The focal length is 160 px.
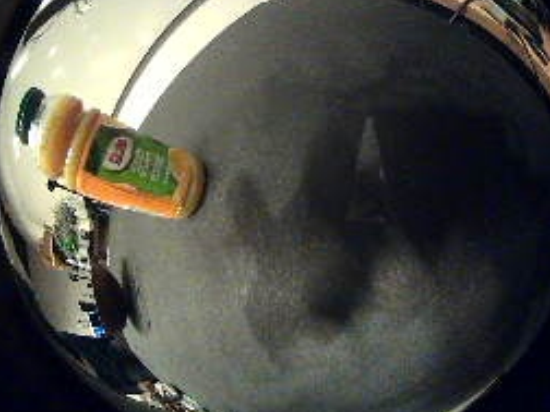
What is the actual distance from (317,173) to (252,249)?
7.1cm

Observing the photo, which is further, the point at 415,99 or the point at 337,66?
the point at 337,66

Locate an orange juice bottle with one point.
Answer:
(116, 160)

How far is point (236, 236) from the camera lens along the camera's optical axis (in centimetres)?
13.2

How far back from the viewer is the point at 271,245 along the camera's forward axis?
0.377 feet

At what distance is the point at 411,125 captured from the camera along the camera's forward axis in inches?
2.86

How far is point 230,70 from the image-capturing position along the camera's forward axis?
200 millimetres

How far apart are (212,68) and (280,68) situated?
0.699ft

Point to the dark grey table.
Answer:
(365, 267)

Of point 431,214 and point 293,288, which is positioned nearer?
point 431,214

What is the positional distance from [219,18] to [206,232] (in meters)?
0.642

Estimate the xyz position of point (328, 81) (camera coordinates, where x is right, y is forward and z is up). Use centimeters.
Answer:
(4.5, 10.7, 10.1)

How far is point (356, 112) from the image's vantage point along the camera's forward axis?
0.093m

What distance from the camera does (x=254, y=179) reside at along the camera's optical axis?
5.19 inches

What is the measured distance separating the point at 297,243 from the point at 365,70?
0.140 meters

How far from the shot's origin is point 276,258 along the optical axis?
112 mm

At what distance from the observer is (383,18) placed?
0.076 m

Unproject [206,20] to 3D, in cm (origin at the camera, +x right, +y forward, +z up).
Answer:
(-24.9, 28.9, 57.2)
